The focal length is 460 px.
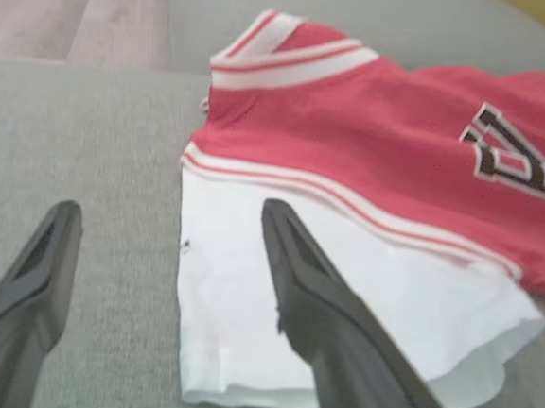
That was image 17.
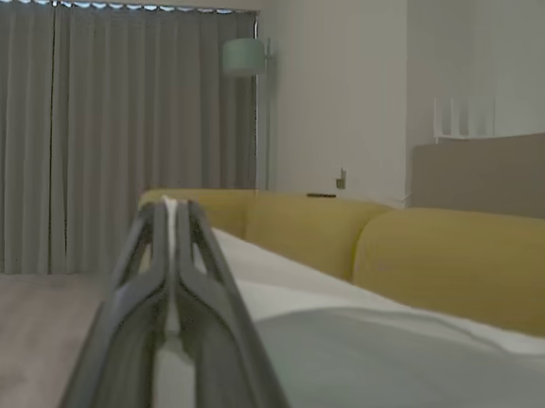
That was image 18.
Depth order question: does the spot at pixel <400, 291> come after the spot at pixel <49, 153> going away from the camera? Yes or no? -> no
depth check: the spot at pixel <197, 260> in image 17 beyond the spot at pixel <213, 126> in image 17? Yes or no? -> no
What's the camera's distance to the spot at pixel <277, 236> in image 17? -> Looks like 9.9 centimetres.
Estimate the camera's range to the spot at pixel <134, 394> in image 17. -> About 14.9 centimetres.
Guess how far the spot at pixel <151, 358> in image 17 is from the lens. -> I'd say 15.9 centimetres.
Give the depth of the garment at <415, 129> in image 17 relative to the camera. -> About 26.2 centimetres from the camera.
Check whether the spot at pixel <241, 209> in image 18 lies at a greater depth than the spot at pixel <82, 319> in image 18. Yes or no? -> yes
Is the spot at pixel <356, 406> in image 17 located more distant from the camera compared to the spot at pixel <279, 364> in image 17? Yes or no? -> no
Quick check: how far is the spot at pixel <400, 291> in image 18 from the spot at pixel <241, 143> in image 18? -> Straight line: 241.3 centimetres.
